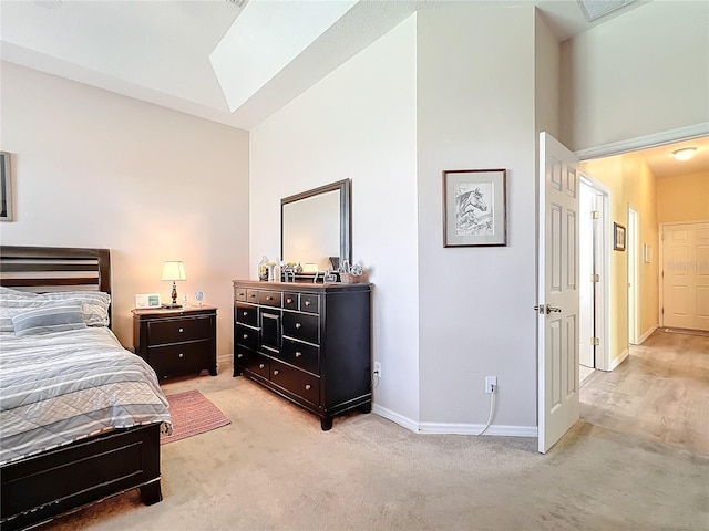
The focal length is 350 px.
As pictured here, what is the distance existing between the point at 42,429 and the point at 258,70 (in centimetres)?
323

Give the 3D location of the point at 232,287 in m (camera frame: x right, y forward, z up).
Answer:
(-1.56, 4.43, -0.28)

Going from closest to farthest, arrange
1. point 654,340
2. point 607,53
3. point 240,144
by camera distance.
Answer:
point 607,53 → point 240,144 → point 654,340

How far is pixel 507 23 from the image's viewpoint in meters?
2.43

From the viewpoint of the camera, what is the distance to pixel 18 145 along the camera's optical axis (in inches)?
122

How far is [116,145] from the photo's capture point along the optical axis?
11.8 ft

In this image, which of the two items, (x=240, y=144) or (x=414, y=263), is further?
(x=240, y=144)

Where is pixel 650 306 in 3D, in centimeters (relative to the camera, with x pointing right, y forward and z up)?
(533, 626, -75)

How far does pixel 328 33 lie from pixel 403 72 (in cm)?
65

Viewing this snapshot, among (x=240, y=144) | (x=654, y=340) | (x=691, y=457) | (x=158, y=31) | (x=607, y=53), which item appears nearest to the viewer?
(x=691, y=457)

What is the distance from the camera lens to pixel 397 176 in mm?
2688

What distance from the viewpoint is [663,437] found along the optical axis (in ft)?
7.95

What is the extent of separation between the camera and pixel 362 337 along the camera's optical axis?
2820 millimetres

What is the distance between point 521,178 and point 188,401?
3269 mm

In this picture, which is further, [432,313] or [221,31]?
[221,31]

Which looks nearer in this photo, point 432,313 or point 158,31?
point 432,313

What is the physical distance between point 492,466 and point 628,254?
4.44 meters

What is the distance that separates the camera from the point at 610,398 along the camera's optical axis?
315 cm

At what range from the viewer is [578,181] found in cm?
268

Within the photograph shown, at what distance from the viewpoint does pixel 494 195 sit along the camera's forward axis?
2.45 metres

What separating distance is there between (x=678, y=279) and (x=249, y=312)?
7789 millimetres

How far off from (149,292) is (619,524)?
4197 mm

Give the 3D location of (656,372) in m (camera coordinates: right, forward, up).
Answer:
(3.40, 3.92, -1.20)
